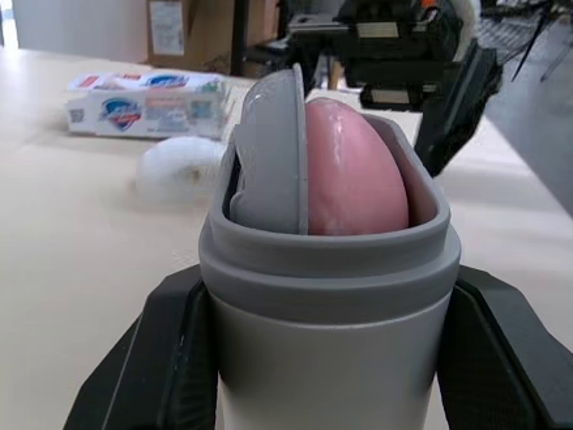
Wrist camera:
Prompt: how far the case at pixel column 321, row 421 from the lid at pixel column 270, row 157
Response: 4.2 cm.

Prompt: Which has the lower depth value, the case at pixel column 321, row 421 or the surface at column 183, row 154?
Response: The case at pixel column 321, row 421.

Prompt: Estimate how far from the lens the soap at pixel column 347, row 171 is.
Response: 7.9 cm.

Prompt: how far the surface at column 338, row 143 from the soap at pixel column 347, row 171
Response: 0.5 cm.

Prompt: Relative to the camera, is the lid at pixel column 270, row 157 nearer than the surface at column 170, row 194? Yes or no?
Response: Yes.

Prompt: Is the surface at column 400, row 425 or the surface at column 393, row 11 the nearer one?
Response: The surface at column 400, row 425.

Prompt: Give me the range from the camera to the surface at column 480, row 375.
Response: 6.9 cm.

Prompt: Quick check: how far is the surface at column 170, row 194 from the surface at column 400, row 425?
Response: 24.9 cm.

